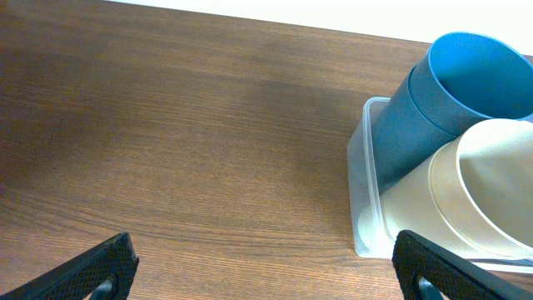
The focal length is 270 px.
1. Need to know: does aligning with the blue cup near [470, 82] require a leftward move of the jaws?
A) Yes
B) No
B
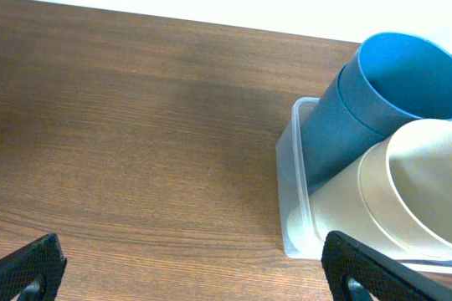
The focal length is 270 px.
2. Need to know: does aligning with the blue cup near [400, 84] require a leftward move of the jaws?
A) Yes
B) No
B
